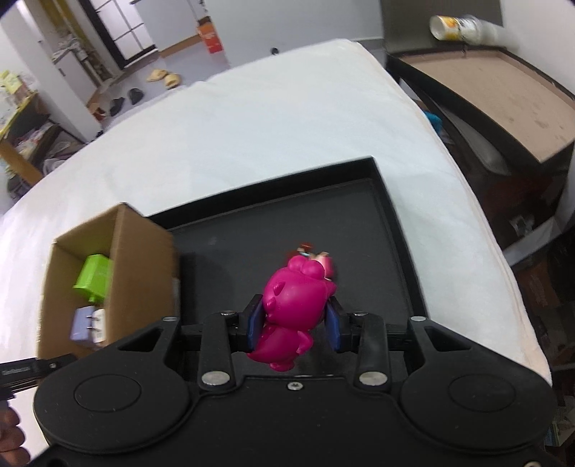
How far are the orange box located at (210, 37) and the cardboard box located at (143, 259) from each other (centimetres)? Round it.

202cm

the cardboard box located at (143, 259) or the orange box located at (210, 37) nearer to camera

The cardboard box

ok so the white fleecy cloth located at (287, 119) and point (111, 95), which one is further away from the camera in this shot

Point (111, 95)

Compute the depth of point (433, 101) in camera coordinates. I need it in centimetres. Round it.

35cm

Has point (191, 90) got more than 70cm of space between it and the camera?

No

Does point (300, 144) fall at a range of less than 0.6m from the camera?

Yes

